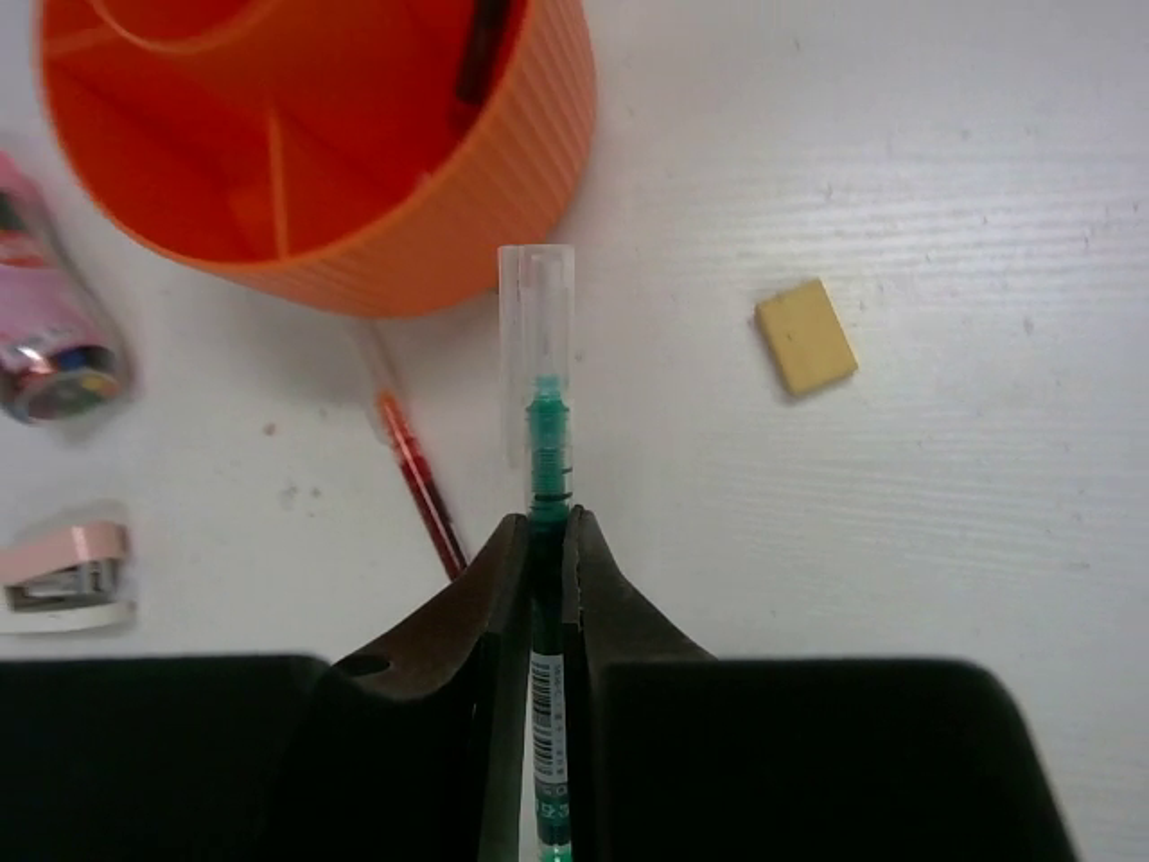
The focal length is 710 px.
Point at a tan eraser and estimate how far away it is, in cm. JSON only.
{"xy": [799, 324], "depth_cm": 22.9}
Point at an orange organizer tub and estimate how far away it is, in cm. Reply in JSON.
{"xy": [342, 148], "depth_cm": 20.0}
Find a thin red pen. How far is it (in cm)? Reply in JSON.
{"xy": [388, 408], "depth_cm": 26.3}
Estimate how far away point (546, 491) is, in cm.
13.8
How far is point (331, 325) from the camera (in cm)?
27.3
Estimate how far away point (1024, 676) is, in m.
0.213
